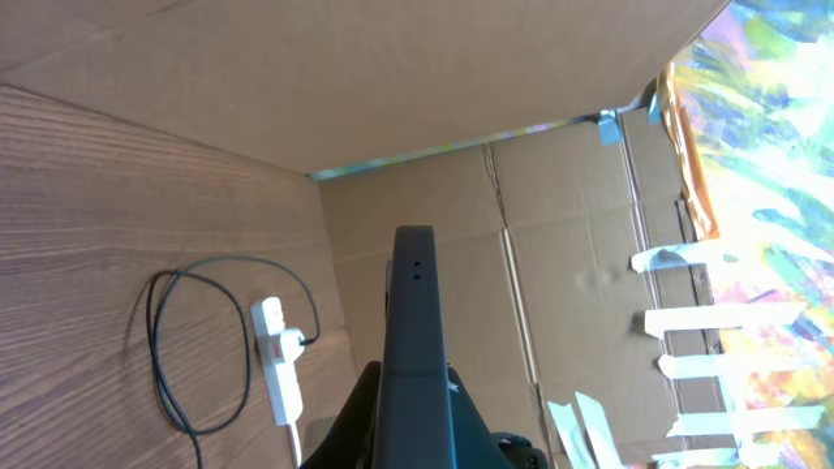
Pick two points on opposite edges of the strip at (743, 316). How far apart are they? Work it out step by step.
Actual size ≈ 32.3 cm
Edge pixels: (644, 324), (798, 313)
Size in pixels = sqrt((798 - 644)^2 + (324 - 313)^2) = 154 px
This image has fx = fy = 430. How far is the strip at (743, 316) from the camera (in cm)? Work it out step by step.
Distance = focal length * actual size / size in pixels = 430 * 32.3 / 154 = 90.2 cm
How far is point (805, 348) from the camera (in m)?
0.913
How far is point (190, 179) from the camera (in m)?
0.604
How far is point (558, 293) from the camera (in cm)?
98.6
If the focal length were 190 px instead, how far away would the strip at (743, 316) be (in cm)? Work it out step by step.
Distance = focal length * actual size / size in pixels = 190 * 32.3 / 154 = 39.9 cm
